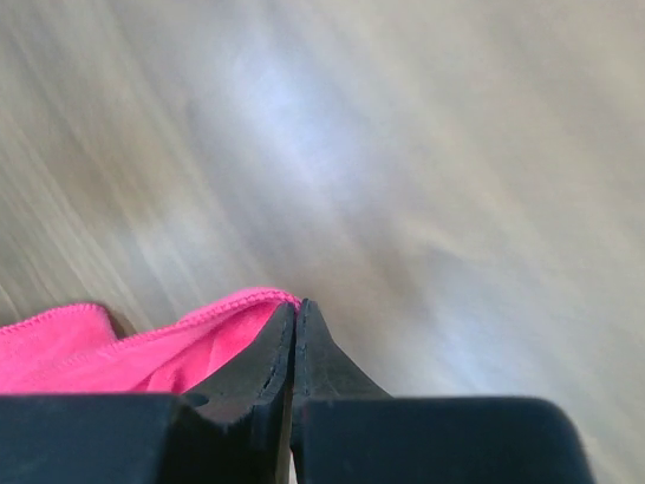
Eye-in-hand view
If you stretched a string from the spot at pixel 99,214 straight to the spot at pixel 521,21, how long would it be in centimetres? Format: JSON Answer: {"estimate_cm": 26.6}
What's the camera's distance to the spot at pixel 549,378 in centimetres? Format: JSON Answer: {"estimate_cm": 25.3}
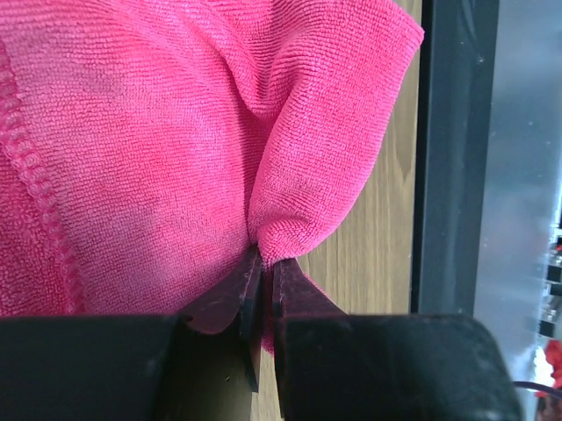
If you stretched a string from the spot at pixel 273,216 straight to the spot at pixel 43,145, how long would it be in centimetres? Format: JSON Answer: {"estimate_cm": 7.3}
What's the camera's distance to the spot at pixel 273,216 in centimetres? Format: JSON Answer: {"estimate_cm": 12.8}
